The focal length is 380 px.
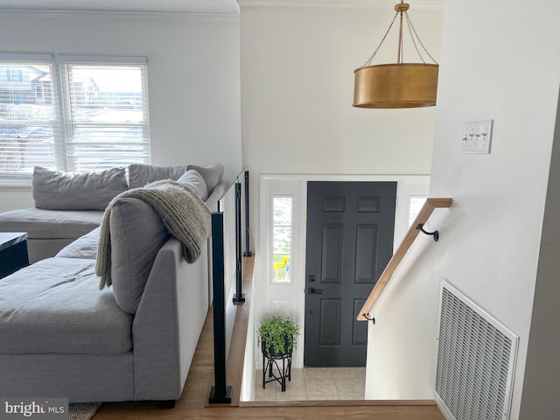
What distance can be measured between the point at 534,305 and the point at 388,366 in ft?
5.24

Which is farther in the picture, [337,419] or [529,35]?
[337,419]

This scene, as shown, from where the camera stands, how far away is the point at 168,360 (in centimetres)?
154

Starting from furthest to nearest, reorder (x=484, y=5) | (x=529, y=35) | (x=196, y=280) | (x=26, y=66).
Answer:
(x=26, y=66), (x=196, y=280), (x=484, y=5), (x=529, y=35)

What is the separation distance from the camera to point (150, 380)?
61.1 inches

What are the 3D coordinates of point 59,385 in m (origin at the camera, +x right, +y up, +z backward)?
(-0.87, -0.70, -1.52)

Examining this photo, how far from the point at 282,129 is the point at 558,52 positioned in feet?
9.19

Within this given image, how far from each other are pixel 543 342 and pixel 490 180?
544 mm

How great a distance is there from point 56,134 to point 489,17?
4263 millimetres

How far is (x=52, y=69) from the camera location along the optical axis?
4.07 m

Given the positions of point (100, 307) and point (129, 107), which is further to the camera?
point (129, 107)

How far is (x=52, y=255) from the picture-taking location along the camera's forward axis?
343 cm

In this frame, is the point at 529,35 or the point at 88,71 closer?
the point at 529,35

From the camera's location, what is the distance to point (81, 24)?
4.02 meters

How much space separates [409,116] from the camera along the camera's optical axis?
3727 millimetres

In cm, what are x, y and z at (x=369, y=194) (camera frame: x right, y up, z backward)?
(90, 15, -384)

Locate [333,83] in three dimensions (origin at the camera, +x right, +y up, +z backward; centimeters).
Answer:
(51, 120, -363)

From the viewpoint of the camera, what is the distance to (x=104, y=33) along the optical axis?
4.03m

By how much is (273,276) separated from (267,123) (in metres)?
1.54

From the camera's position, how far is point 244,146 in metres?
3.73

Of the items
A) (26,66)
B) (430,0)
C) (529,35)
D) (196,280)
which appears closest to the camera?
(529,35)

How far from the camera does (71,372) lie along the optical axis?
1519 millimetres

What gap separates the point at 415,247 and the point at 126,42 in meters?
3.64
